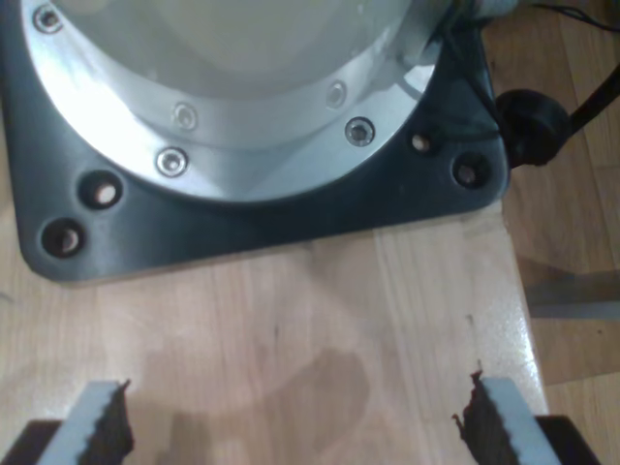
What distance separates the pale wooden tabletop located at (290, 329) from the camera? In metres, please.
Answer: 0.180 metres.
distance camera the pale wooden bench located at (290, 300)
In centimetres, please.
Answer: 18.1 centimetres.
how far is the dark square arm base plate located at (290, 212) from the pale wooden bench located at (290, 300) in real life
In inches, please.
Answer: 1.3 inches.
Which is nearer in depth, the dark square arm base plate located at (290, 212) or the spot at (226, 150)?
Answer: The spot at (226, 150).
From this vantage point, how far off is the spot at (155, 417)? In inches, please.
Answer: 6.8 inches.
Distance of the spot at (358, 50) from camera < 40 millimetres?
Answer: No.
